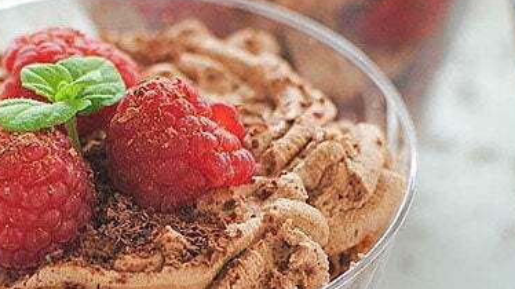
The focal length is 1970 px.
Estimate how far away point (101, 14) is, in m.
0.30
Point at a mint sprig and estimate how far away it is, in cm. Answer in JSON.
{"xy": [62, 94], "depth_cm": 24.4}
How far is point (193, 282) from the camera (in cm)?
23.2
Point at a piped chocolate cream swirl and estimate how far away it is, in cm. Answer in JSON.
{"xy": [132, 240], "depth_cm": 23.7}
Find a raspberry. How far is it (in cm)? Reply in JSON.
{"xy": [174, 145], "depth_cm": 24.0}
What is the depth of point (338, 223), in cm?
24.7
